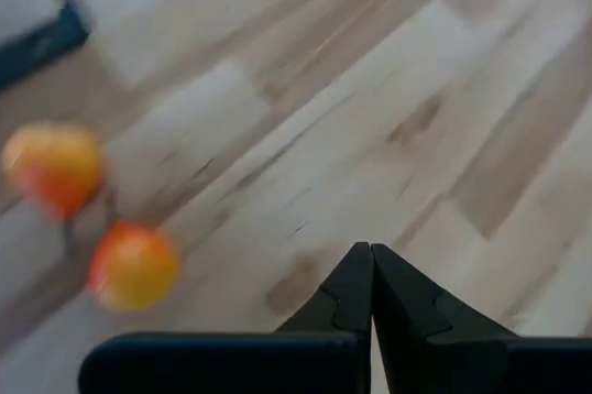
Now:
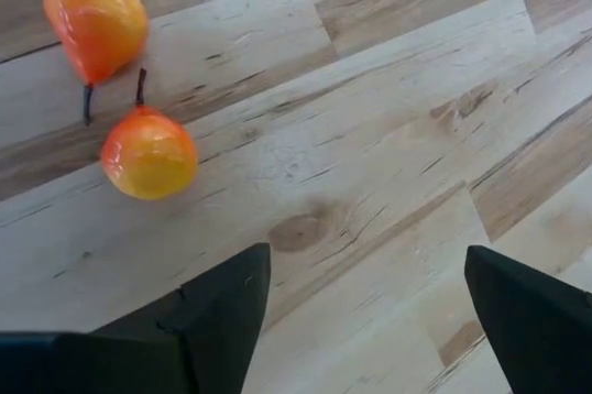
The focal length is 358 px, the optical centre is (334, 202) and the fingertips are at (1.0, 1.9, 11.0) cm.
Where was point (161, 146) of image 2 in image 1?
[138, 260]
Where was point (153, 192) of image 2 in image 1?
[144, 300]
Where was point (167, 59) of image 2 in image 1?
[129, 173]
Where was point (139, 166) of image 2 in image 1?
[124, 283]
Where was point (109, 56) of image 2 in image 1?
[74, 192]
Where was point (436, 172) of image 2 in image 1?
[411, 192]
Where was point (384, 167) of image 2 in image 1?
[359, 204]
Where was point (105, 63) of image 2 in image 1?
[72, 199]
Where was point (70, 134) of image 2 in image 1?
[59, 270]
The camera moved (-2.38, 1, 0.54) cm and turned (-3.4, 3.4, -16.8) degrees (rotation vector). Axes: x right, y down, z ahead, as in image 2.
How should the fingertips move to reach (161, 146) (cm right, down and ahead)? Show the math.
Match in image 1: (138, 260)
Lens distortion: small
With the camera's turn undone = (138, 260) rotated by (3.4, -3.4, 16.8) degrees = (105, 176)
Disparity in x = 105 - 161 = -56 px
Pixels from centre = 105 - 334 = -229 px
Depth = (focal length * move right - pixels from centre * move ahead) / disparity = (358 * (-2.38) - (-229) * 0.54) / (-56) = (-852.04 - (-123.66)) / (-56) = -728.38 / (-56) = 13.0 cm
Right of the camera = (x - centre x) * depth / focal length = (161 - 334) * 13.0 / 358 = -6.3 cm
Down from the camera = (y - centre y) * depth / focal length = (146 - 202) * 13.0 / 358 = -2.0 cm
Offset = (right, down, depth) - fingertips = (-6.3, -2.0, 13.0) - (1.0, 1.9, 11.0) = (-7.3, -3.9, 2.0) cm
Would closing now pinch that exact spot? no
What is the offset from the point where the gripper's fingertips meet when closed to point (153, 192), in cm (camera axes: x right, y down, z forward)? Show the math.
Match in image 1: (144, 300)
Lens distortion: small
With the camera's turn undone = (144, 300) rotated by (3.4, -3.4, 16.8) degrees = (100, 218)
Disparity in x = 100 - 153 = -53 px
Pixels from centre = 100 - 334 = -234 px
Depth = (focal length * move right - pixels from centre * move ahead) / disparity = (358 * (-2.38) - (-234) * 0.54) / (-53) = (-852.04 - (-126.36)) / (-53) = -725.68 / (-53) = 13.7 cm
Right of the camera = (x - centre x) * depth / focal length = (153 - 334) * 13.7 / 358 = -6.9 cm
Down from the camera = (y - centre y) * depth / focal length = (192 - 202) * 13.7 / 358 = -0.4 cm
Offset = (right, down, depth) - fingertips = (-6.9, -0.4, 13.7) - (1.0, 1.9, 11.0) = (-7.9, -2.3, 2.7) cm
Would closing now pinch that exact spot? no
